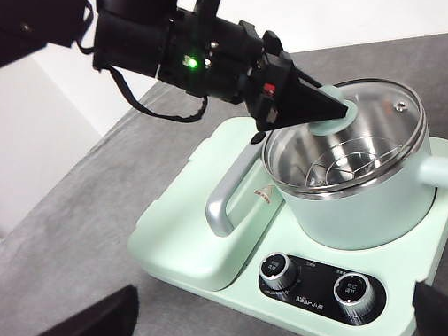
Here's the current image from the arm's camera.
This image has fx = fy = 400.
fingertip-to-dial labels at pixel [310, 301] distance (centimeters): 26.5
